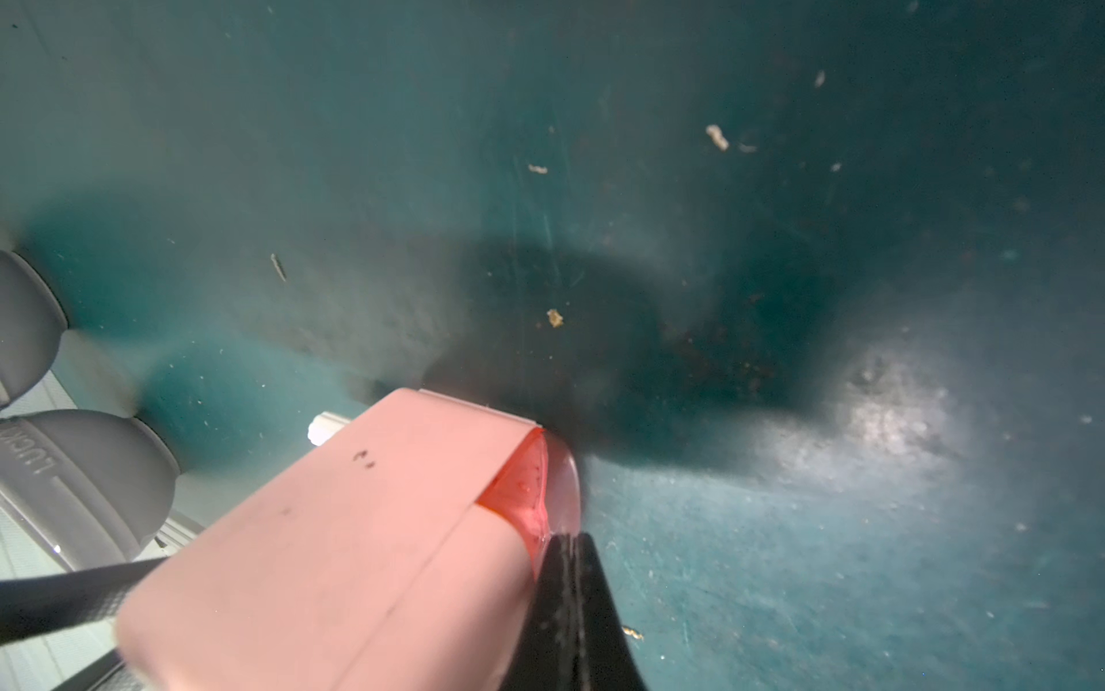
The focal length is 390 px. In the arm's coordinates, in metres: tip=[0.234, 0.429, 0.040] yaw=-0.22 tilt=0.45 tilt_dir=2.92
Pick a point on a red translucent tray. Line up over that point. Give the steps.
Red translucent tray: at (530, 488)
Going straight down, the gripper lands at: (595, 486)
Gap right in the picture ~ -0.012 m
Gap up in the picture ~ 0.010 m
Picture right, in the arm's axes = (cos(yaw), sin(yaw)) = (cos(-0.22), sin(-0.22)) = (0.976, -0.218)
Picture up, in the arm's axes = (-sin(yaw), cos(yaw)) = (0.218, 0.976)
Move = gap right * picture right + gap up * picture up = -0.012 * (0.976, -0.218) + 0.010 * (0.218, 0.976) = (-0.010, 0.012) m
Target = tip + move = (0.234, 0.429) + (-0.010, 0.012) = (0.224, 0.441) m
Length of the move = sqrt((-0.010)**2 + 0.012**2) = 0.016 m
Lined up to begin with (within 0.02 m)? 0.016 < 0.02, so yes
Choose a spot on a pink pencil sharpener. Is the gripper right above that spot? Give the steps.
Pink pencil sharpener: at (335, 539)
Going straight down, the gripper lands at: (595, 486)
Gap right in the picture ~ -0.038 m
Gap up in the picture ~ 0.018 m, after correcting for the viewing angle (in raw pixels, the point is below the landing spot)
Picture right, in the arm's axes = (cos(yaw), sin(yaw)) = (cos(-0.22), sin(-0.22)) = (0.976, -0.218)
Picture up, in the arm's axes = (-sin(yaw), cos(yaw)) = (0.218, 0.976)
Move = gap right * picture right + gap up * picture up = -0.038 * (0.976, -0.218) + 0.018 * (0.218, 0.976) = (-0.033, 0.026) m
Target = tip + move = (0.234, 0.429) + (-0.033, 0.026) = (0.201, 0.455) m
Length of the move = sqrt((-0.033)**2 + 0.026**2) = 0.042 m
Lined up (within 0.02 m)? 0.042 >= 0.02, so no
